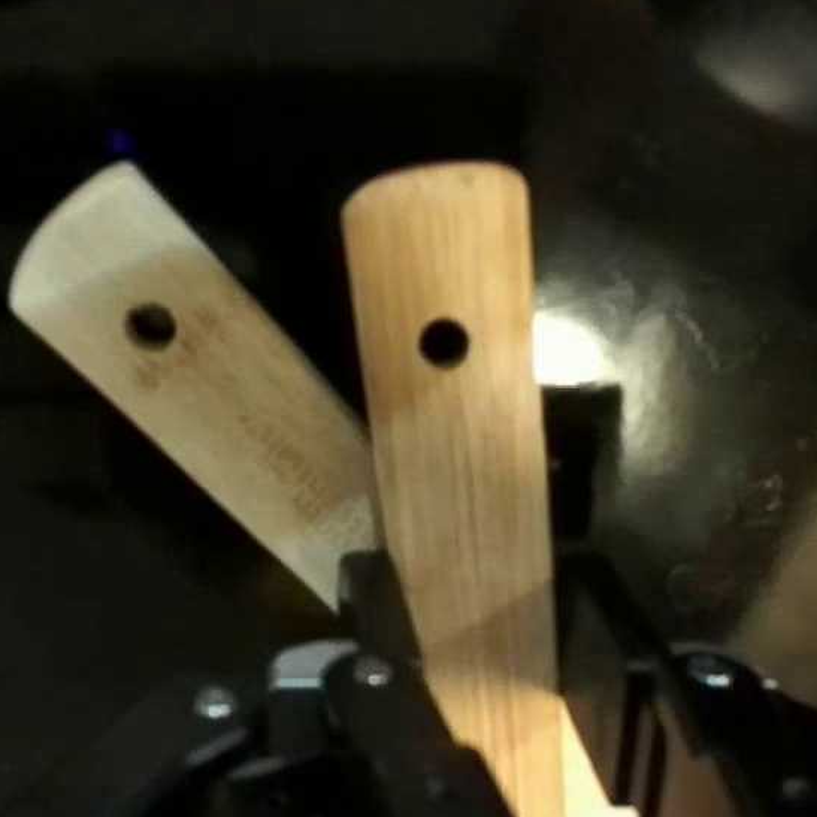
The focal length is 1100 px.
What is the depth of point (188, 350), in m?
0.16
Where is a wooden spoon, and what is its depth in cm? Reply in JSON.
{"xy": [450, 254], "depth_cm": 14.8}
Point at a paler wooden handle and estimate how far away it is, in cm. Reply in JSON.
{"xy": [206, 389], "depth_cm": 16.1}
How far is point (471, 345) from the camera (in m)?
0.15
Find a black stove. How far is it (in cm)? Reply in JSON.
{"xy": [42, 583], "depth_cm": 18.5}
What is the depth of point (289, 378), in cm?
16.2
